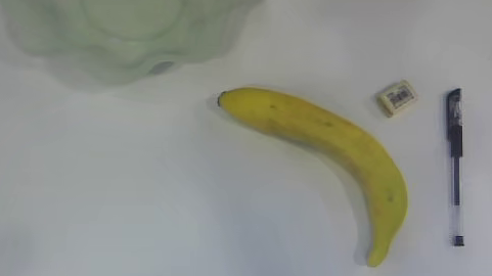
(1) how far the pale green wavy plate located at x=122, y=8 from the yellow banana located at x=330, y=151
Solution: about 22.9 cm
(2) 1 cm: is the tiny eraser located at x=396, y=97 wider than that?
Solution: yes
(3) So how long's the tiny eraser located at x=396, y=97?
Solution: about 3.5 cm
